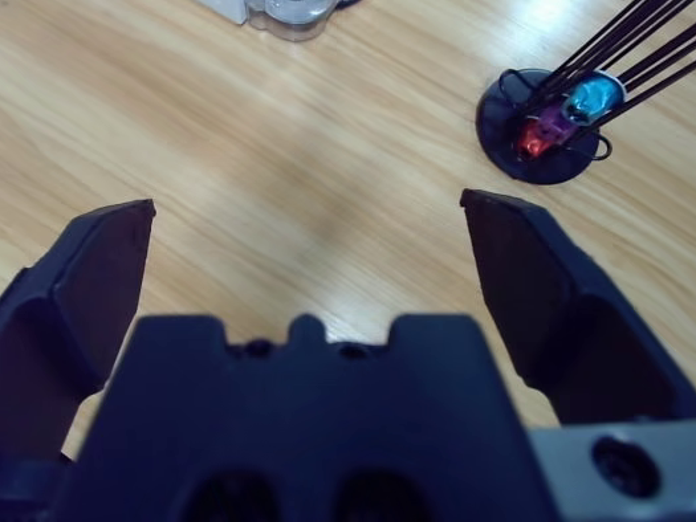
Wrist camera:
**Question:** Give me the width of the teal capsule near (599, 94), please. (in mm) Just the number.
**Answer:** 25

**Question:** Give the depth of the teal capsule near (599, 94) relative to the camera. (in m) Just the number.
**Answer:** 0.257

